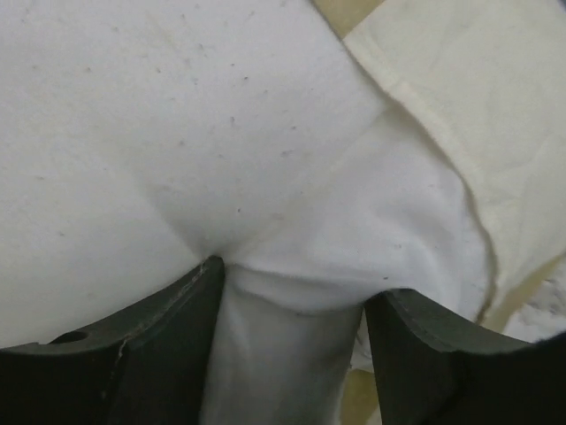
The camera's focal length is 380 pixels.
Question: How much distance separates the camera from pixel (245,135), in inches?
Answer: 4.4

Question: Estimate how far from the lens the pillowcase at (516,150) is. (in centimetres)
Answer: 13.2

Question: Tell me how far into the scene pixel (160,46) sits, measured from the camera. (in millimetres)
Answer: 104

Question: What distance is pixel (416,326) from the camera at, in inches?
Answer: 3.1

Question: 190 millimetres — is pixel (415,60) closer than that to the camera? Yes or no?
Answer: yes

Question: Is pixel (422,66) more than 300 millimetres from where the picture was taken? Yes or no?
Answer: no

